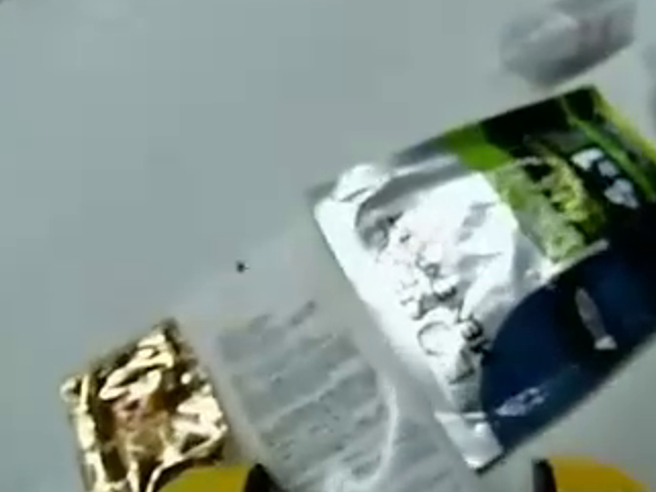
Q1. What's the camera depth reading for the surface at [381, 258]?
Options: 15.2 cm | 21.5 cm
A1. 15.2 cm

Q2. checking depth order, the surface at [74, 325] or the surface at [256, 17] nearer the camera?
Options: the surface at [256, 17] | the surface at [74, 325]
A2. the surface at [74, 325]

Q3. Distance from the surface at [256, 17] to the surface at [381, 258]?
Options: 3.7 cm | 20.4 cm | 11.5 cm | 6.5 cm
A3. 20.4 cm

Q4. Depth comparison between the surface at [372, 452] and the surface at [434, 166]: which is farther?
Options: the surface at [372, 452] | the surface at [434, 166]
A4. the surface at [434, 166]

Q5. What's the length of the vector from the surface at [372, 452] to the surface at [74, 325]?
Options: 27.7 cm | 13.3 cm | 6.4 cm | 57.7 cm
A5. 13.3 cm

